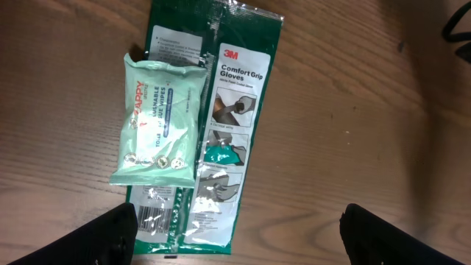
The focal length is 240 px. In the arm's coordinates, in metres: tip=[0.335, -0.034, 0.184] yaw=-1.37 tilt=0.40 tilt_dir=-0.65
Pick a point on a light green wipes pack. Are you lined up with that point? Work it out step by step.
Light green wipes pack: at (164, 85)
Where the gripper would land: (189, 135)
Offset right in the picture ≈ -0.023 m
Offset up in the picture ≈ 0.051 m
Picture right, in the arm's axes = (cos(yaw), sin(yaw)) = (cos(-1.37), sin(-1.37)) = (0.199, -0.980)
Picture up, in the arm's axes = (-sin(yaw), cos(yaw)) = (0.980, 0.199)
Move = offset right · picture right + offset up · picture up = -0.023 · (0.199, -0.980) + 0.051 · (0.980, 0.199) = (0.045, 0.033) m
Goal = tip + move = (0.335, -0.034) + (0.045, 0.033) = (0.380, -0.001) m
Distance to move = √(0.045² + 0.033²) = 0.056 m
Lined up (within 0.02 m)? 0.056 ≥ 0.02, so no
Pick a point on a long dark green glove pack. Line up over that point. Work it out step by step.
Long dark green glove pack: at (216, 35)
Where the gripper would land: (189, 135)
Offset right in the picture ≈ 0.032 m
Offset up in the picture ≈ 0.103 m
Picture right, in the arm's axes = (cos(yaw), sin(yaw)) = (cos(-1.37), sin(-1.37)) = (0.199, -0.980)
Picture up, in the arm's axes = (-sin(yaw), cos(yaw)) = (0.980, 0.199)
Move = offset right · picture right + offset up · picture up = 0.032 · (0.199, -0.980) + 0.103 · (0.980, 0.199) = (0.107, -0.011) m
Goal = tip + move = (0.335, -0.034) + (0.107, -0.011) = (0.442, -0.045) m
Distance to move = √(0.107² + (-0.011)²) = 0.108 m
Already lined up (within 0.02 m)? 0.108 ≥ 0.02, so no
